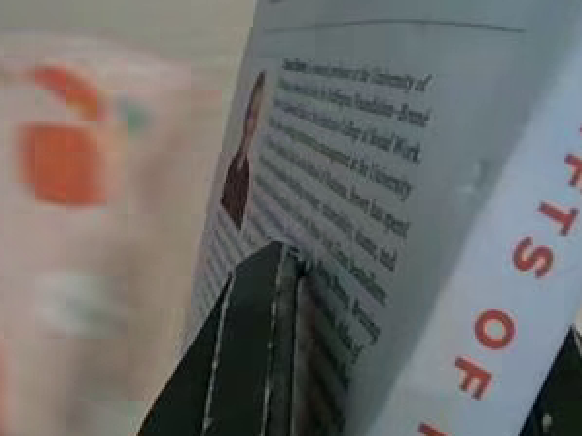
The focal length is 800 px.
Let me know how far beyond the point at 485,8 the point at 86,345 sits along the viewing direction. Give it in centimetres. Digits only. 31.8
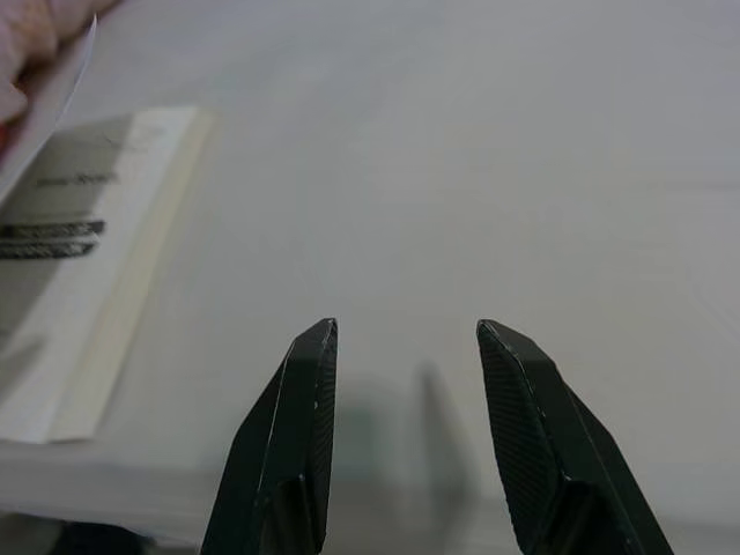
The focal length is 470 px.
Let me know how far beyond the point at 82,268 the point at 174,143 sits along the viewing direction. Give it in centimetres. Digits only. 5.0
